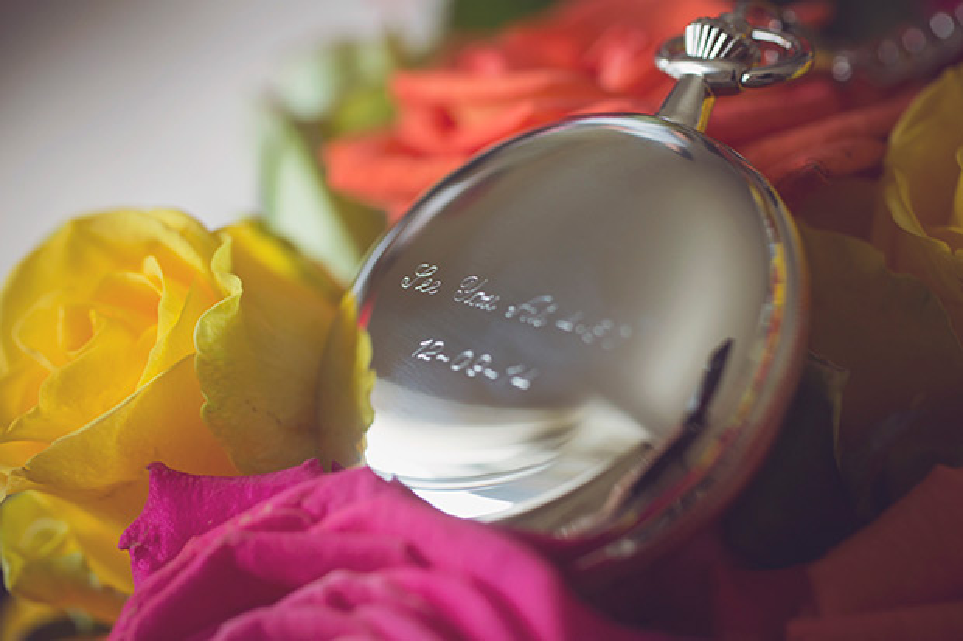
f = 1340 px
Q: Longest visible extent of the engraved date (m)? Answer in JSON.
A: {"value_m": 0.012}
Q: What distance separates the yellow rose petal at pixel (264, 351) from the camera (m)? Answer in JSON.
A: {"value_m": 0.145}
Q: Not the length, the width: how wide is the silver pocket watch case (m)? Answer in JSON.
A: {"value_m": 0.041}
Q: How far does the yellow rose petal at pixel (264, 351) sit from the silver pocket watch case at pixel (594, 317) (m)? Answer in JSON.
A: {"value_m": 0.038}
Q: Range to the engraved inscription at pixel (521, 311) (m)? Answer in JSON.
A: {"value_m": 0.134}
